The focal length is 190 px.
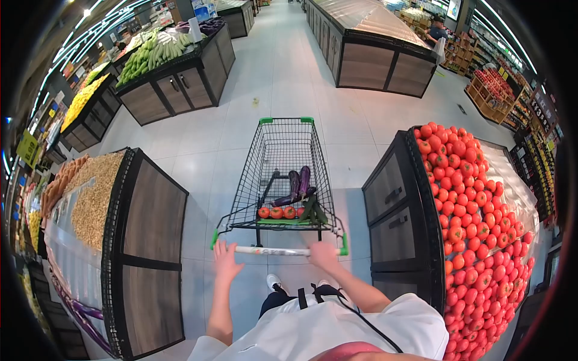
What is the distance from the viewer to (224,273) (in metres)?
0.512

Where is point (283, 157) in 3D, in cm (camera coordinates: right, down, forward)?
(-1.3, -18.4, 130.5)

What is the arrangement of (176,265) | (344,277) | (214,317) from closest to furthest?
(214,317)
(344,277)
(176,265)

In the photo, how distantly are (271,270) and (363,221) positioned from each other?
87.5 centimetres

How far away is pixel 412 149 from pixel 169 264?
6.286 feet

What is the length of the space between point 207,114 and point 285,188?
1650 millimetres

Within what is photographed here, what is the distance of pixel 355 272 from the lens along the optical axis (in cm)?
135.6

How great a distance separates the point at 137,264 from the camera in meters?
0.881

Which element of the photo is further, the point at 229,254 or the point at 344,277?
the point at 229,254

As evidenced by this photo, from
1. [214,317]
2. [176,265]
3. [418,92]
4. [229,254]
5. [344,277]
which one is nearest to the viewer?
[214,317]

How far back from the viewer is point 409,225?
0.845 m

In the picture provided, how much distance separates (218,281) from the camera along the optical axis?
487mm

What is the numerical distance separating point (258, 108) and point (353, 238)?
179.6 centimetres

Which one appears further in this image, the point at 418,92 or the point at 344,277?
the point at 418,92

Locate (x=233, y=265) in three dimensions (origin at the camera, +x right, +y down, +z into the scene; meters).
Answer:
(-0.174, 0.272, 0.554)

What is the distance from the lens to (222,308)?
424 mm

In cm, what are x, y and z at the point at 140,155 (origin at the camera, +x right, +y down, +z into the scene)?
(-107.7, -21.1, 105.6)

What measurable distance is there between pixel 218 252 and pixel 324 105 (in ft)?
6.851

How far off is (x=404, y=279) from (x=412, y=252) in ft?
0.625

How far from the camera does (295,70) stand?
233.9cm

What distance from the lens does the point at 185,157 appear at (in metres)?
1.985

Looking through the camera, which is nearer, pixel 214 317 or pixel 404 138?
pixel 214 317

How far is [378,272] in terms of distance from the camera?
1137 mm
